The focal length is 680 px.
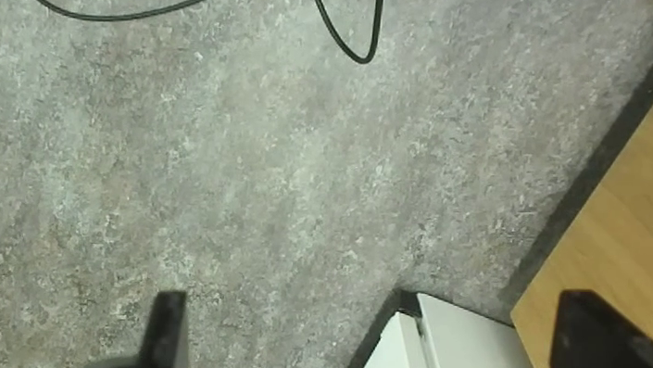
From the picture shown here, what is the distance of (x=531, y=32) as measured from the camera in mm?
1256

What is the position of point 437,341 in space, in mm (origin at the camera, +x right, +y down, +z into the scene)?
(201, 291, 1270)

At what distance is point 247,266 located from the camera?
144.6 cm

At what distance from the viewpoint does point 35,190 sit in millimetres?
1380

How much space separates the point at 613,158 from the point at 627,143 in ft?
0.470

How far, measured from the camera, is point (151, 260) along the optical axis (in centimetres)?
144.3

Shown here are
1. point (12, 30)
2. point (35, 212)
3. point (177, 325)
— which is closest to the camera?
point (177, 325)

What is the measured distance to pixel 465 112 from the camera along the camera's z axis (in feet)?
4.303

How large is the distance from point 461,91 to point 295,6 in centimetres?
34.0

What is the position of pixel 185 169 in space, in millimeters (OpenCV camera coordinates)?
(-288, -31, 1363)

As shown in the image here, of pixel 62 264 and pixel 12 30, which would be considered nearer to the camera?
pixel 12 30

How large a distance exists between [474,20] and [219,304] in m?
0.773

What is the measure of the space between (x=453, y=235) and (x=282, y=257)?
34.9 cm

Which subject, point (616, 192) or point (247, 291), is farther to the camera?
point (247, 291)

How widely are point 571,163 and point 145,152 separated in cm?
81.9

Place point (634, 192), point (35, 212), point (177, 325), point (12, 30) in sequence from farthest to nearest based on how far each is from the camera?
point (35, 212)
point (12, 30)
point (634, 192)
point (177, 325)

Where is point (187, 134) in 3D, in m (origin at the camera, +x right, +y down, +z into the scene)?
(-0.278, -0.098, 1.335)

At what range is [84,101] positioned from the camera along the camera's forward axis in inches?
51.42

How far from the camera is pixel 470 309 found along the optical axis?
57.69 inches

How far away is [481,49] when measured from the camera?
4.154ft

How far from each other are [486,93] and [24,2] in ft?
2.859

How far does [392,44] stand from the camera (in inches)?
49.76

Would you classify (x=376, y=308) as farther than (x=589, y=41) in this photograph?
Yes
